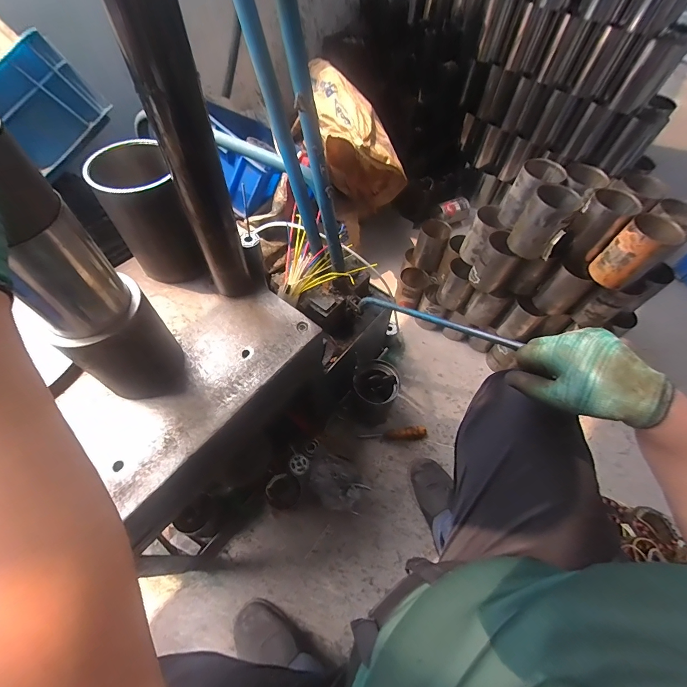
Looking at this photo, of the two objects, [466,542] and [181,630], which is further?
[181,630]

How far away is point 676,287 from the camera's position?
48.06 inches

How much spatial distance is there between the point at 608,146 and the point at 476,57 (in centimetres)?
54.1

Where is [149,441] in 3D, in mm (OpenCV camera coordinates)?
(-268, 136, 470)

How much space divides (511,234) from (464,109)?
80.9 centimetres

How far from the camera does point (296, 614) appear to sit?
0.72m

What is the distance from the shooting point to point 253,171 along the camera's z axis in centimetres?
73.7

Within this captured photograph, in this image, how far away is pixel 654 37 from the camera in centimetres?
91.0

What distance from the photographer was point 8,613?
12.9 centimetres

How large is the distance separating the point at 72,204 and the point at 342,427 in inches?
30.26

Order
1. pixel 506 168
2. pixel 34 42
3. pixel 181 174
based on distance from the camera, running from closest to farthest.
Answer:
pixel 181 174, pixel 34 42, pixel 506 168

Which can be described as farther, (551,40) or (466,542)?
(551,40)

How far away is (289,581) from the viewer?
75.3 centimetres

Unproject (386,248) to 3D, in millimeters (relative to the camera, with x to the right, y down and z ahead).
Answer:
(192, -421, 1500)

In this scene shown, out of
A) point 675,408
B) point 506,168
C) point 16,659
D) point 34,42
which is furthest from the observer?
point 506,168

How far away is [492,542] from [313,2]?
154.4cm

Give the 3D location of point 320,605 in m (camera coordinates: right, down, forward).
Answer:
(-0.050, 0.566, 0.732)

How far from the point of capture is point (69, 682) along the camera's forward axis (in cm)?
13.0

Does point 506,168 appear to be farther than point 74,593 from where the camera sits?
Yes

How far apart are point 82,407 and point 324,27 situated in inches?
55.77

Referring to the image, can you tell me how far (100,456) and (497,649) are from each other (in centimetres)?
49.5

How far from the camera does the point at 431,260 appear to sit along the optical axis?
1047 mm

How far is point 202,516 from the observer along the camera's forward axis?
0.77m
